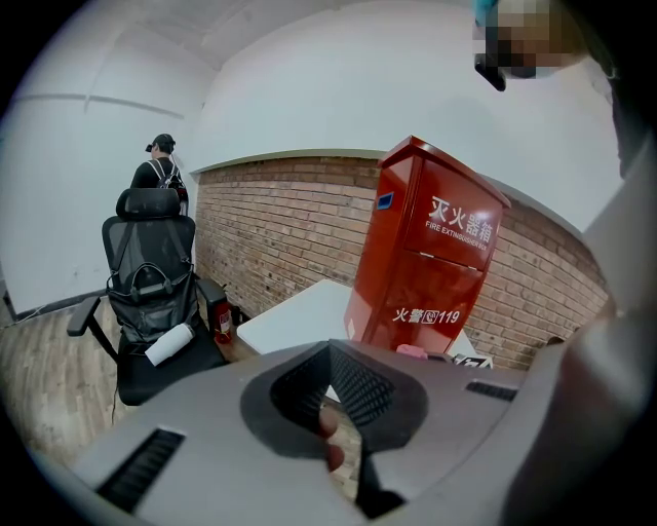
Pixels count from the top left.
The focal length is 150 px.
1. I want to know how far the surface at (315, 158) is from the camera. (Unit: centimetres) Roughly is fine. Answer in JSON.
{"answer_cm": 83}
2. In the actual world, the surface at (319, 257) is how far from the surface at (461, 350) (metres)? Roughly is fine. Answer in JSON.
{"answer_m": 0.84}
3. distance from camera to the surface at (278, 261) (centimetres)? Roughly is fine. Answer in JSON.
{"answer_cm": 108}
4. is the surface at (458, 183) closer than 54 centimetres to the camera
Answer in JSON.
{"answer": true}
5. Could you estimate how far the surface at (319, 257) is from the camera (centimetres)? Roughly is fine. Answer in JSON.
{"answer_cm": 93}
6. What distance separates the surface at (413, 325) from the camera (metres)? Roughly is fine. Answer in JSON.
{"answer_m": 0.34}
